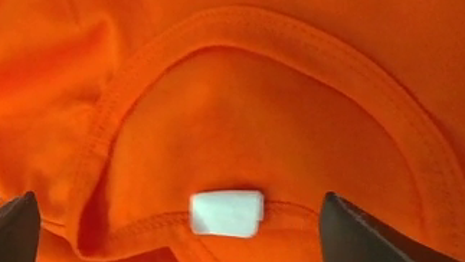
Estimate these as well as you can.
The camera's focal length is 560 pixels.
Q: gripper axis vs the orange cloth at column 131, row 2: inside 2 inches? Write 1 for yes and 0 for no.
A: 1
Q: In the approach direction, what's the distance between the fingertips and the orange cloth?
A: 4.2 inches
